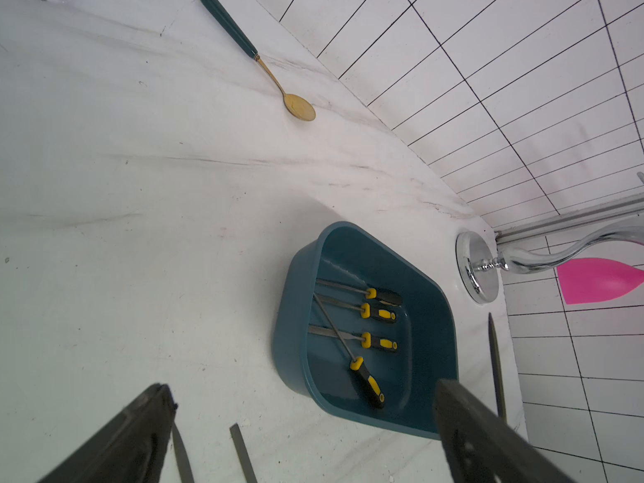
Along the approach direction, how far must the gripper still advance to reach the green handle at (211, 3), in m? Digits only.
0.346

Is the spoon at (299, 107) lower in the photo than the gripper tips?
no

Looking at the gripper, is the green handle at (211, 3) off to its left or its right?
left

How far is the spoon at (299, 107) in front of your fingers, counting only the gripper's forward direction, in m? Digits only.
0.353

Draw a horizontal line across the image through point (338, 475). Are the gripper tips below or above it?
above

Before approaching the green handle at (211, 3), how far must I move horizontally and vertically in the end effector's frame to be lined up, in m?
left 0.098, then up 0.168

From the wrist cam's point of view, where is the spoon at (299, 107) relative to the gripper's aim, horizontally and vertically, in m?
right 0.007, then up 0.062

